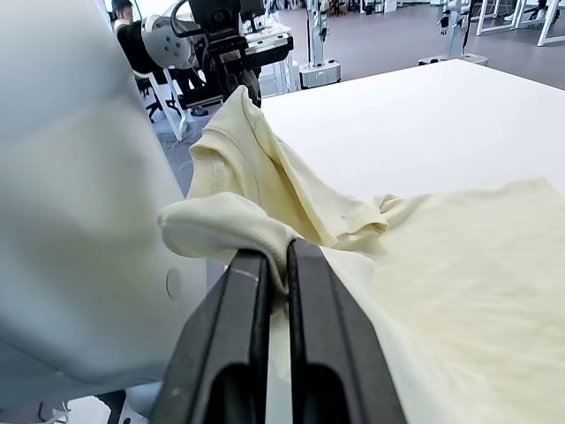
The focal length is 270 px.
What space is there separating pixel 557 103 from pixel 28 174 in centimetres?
66.0

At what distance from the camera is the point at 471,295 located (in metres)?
0.224

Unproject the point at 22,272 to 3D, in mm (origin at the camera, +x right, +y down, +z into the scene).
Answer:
(-105, 18, 107)

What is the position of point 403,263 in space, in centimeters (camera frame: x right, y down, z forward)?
(11.9, 3.6, 26.1)

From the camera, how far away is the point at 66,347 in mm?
127

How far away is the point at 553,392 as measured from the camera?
0.532 ft

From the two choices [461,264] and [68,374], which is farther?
[461,264]

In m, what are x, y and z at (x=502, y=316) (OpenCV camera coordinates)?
(0.171, 0.069, 0.206)

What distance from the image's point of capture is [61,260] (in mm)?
120

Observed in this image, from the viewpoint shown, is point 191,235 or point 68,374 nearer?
point 191,235

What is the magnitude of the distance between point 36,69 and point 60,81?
0.037 feet

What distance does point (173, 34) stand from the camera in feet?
0.954

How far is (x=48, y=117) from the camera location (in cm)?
12.4

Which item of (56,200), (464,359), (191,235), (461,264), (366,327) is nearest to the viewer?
(366,327)

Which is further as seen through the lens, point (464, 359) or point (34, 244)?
point (464, 359)

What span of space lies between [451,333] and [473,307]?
0.032 meters

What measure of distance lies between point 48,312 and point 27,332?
0.011 meters

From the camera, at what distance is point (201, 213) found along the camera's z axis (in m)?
0.090

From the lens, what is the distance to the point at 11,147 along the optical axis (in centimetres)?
10.7

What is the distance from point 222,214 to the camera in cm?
9.0

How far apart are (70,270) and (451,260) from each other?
0.289 metres

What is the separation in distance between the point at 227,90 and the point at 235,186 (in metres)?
0.144

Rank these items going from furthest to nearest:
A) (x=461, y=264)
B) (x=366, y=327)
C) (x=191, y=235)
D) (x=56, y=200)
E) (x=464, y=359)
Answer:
(x=461, y=264) > (x=464, y=359) > (x=56, y=200) > (x=191, y=235) > (x=366, y=327)
